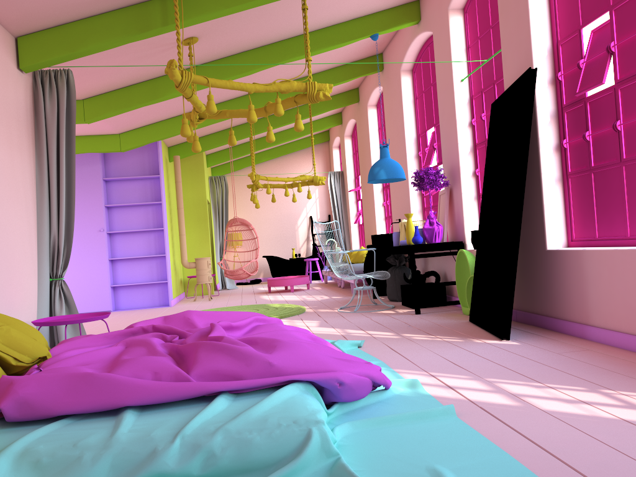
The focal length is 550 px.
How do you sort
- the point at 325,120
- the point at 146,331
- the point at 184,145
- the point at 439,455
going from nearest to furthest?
1. the point at 439,455
2. the point at 146,331
3. the point at 184,145
4. the point at 325,120

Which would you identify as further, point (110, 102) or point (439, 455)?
point (110, 102)

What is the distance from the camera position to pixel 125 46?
583cm

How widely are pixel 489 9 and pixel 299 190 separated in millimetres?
5615

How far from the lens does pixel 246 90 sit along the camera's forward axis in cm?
517

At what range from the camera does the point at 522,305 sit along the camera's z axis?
5296 mm

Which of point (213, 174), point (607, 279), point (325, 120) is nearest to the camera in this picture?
point (607, 279)

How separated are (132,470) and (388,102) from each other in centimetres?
824

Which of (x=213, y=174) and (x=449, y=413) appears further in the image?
(x=213, y=174)

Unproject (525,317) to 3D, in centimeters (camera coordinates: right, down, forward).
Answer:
(196, 68, 521)

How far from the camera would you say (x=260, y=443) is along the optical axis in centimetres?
212

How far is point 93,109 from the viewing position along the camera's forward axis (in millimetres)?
6917

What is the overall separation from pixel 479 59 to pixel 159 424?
5557 mm

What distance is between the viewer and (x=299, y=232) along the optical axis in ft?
51.0

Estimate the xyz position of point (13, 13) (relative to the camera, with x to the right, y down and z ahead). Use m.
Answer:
(-2.50, -1.90, 4.53)

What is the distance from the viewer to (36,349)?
3.00 metres

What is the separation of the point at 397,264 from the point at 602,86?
5743mm

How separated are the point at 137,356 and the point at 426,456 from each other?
1.53m

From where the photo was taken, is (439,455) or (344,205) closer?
(439,455)

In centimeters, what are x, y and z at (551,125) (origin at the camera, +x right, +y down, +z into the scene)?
(205, -104, 482)

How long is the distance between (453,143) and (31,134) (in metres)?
4.59

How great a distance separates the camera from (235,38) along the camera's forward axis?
6.63 meters

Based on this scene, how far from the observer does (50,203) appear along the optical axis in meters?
5.18
